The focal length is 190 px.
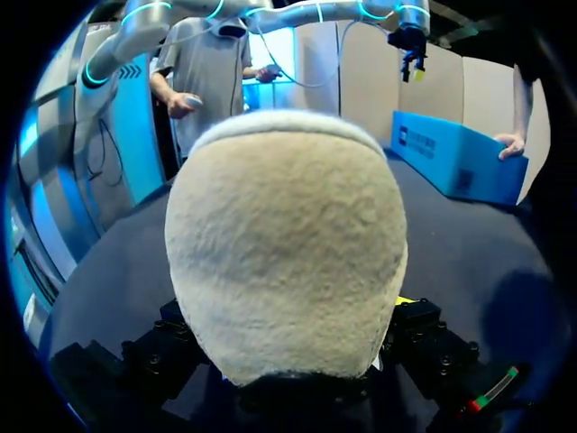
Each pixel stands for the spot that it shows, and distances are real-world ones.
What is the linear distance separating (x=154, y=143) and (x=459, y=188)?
9.416 feet

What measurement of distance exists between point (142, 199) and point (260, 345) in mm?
460

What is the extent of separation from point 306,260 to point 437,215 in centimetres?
28.0

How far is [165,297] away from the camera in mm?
133

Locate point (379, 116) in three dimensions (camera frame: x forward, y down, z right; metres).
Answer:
(1.540, -1.027, 0.761)

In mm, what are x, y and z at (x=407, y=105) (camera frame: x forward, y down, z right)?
(1443, -1177, 1075)

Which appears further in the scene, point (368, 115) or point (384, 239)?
point (368, 115)

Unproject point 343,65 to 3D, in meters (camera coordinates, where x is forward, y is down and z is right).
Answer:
(1.229, -1.388, 0.379)

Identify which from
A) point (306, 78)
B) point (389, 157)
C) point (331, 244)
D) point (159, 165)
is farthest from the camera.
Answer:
point (159, 165)

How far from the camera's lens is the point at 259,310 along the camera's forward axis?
0.042 m

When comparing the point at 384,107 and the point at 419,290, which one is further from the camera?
the point at 384,107

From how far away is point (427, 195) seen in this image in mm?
286

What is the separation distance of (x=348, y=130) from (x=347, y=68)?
1850 millimetres

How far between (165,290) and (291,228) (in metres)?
0.175

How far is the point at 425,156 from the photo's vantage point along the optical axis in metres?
0.348

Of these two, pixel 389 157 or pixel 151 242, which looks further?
pixel 389 157

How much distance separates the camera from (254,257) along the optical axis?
4.1 cm

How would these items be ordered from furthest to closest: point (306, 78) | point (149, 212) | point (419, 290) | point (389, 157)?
point (306, 78), point (389, 157), point (149, 212), point (419, 290)

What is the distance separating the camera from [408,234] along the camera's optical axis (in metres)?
0.199

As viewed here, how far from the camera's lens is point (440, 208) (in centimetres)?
24.8

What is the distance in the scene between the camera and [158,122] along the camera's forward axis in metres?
1.734

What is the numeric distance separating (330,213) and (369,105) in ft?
6.292

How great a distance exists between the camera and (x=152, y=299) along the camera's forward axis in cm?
12.9
